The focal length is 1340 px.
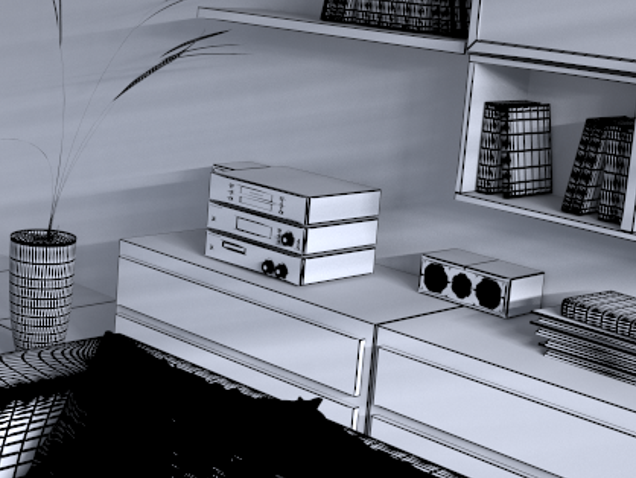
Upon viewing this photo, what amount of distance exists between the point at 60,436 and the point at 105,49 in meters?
2.98

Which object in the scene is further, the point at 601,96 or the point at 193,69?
the point at 193,69

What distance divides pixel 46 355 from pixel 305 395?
117 cm

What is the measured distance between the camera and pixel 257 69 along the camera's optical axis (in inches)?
184

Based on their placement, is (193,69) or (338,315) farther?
(193,69)

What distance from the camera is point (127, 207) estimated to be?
17.3 feet

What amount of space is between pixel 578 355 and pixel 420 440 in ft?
1.56

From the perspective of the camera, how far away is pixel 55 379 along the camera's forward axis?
8.89 feet

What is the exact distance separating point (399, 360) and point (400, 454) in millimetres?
1126

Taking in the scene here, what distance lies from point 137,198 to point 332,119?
1.10 m

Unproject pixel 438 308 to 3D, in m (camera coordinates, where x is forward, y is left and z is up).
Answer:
(3.90, -0.35, -0.20)

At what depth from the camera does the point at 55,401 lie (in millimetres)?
2693

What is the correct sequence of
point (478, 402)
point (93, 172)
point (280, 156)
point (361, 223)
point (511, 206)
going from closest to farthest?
point (478, 402) → point (511, 206) → point (361, 223) → point (280, 156) → point (93, 172)

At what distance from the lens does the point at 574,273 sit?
12.7 feet

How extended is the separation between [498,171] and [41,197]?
8.28 feet

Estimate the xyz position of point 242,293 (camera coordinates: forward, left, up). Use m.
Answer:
(4.03, 0.23, -0.16)

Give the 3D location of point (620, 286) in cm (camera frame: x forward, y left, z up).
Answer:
(377, -84, -13)

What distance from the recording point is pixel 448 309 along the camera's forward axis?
3.90 m

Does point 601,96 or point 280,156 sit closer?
point 601,96

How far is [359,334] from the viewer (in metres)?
3.72

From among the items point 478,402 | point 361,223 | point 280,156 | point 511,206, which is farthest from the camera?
point 280,156

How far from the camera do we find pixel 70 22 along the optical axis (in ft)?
17.8

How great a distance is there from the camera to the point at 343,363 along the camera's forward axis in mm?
3738
